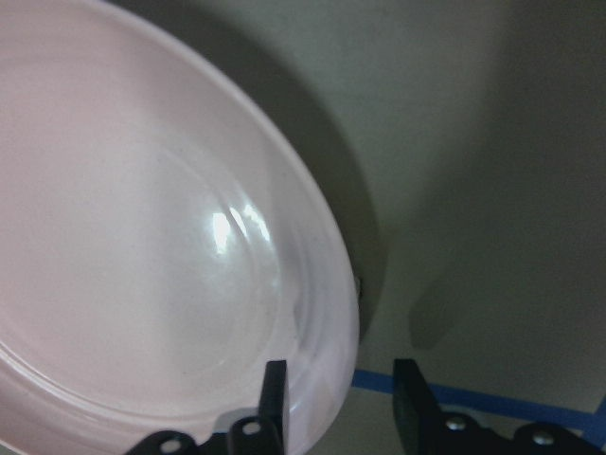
The picture puts pixel (335, 51) at a depth of 5.0 inches.
The camera is separated from pixel (189, 333) by 7.3 inches.
From where the picture was taken, pixel (275, 185) is about 5.7 inches away.
Pixel (14, 430) is at a depth of 8.0 inches.
From the viewpoint of this photo, pixel (421, 410) is 4.8 inches away.
A straight line from pixel (14, 430) to pixel (466, 167) would be 9.0 inches long.
In this image, the depth of pixel (466, 167) is roughly 5.4 inches.
